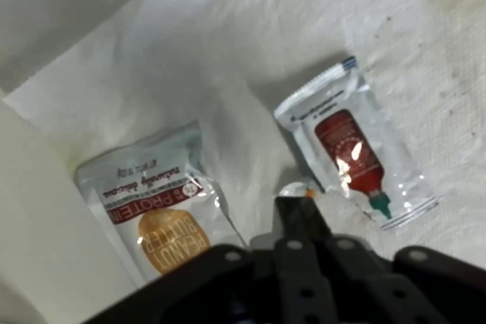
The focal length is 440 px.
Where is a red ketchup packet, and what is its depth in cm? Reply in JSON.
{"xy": [352, 147], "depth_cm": 17.7}
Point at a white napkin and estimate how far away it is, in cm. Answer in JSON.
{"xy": [226, 35], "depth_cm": 17.8}
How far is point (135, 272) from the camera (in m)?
0.229
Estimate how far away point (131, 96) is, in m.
0.198
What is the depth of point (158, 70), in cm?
19.0
